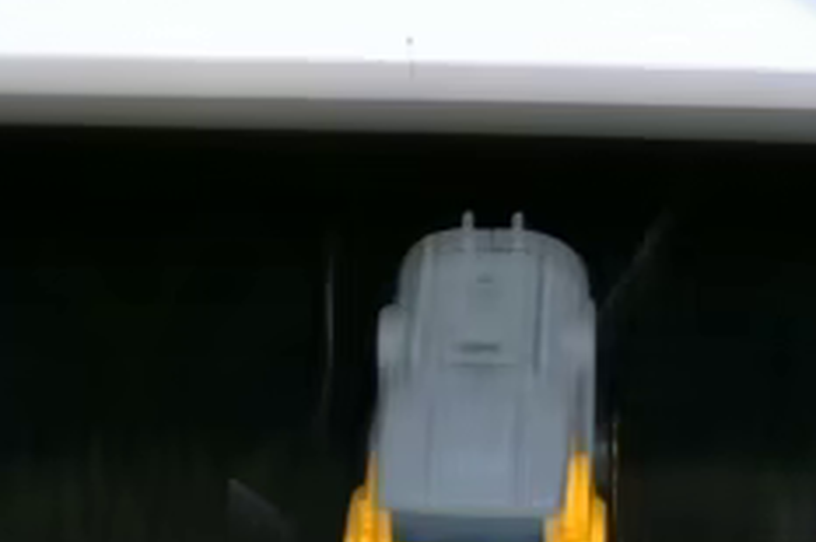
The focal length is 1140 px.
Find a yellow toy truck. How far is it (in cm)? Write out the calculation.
Pixel: (474, 519)
Edge pixels: (369, 470), (597, 483)
Apparent size = sqrt((597 - 369)**2 + (483 - 470)**2) = 228 px
Real size ~ 5.0 cm
Depth = focal length * real size / apparent size = 1140 * 5.0 / 228 = 25.0 cm
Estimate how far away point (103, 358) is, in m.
0.346
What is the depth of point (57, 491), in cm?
31.3
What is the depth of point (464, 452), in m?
0.239
